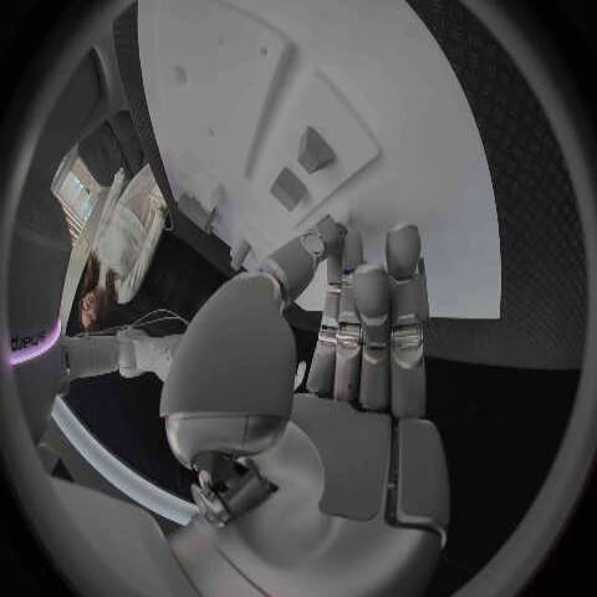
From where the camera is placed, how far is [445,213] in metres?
0.08

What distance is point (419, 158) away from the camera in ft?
0.23

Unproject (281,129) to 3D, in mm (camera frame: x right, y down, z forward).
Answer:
(-13, -90, 90)

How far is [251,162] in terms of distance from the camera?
0.426 feet

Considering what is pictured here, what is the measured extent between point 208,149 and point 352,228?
0.15 metres

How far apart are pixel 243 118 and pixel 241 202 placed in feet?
0.34

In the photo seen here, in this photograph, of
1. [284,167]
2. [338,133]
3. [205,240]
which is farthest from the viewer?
[205,240]

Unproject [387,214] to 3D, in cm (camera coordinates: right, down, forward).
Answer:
(6.4, -5.0, 11.0)

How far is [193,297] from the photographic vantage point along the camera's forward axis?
0.71 meters

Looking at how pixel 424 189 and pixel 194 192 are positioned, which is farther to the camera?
pixel 194 192

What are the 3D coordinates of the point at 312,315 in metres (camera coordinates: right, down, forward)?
(0.031, 0.034, 0.450)

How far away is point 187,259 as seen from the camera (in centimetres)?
66.2

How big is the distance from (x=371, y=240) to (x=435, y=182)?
70 millimetres

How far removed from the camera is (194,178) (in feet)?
0.54

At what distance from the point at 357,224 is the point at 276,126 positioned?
0.291 feet

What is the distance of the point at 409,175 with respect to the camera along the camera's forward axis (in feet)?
0.26

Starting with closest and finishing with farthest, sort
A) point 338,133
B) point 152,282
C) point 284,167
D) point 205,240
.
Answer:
point 338,133 → point 284,167 → point 205,240 → point 152,282

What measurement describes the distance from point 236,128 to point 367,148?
9.7 cm

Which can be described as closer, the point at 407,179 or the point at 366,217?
the point at 407,179

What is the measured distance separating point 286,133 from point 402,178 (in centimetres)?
7.6

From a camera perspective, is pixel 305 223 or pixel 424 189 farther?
pixel 305 223

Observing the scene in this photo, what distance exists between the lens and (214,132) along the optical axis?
0.11 meters

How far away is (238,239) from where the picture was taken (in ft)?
0.84
